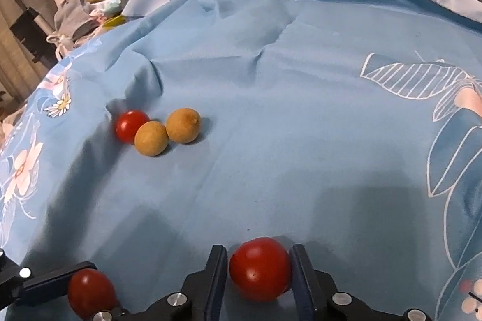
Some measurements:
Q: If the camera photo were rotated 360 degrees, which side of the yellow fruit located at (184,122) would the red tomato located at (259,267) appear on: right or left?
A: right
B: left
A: A
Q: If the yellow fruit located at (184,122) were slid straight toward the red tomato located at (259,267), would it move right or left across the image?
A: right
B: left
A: A
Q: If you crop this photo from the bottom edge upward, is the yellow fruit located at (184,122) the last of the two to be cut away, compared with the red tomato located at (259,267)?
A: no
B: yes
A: B
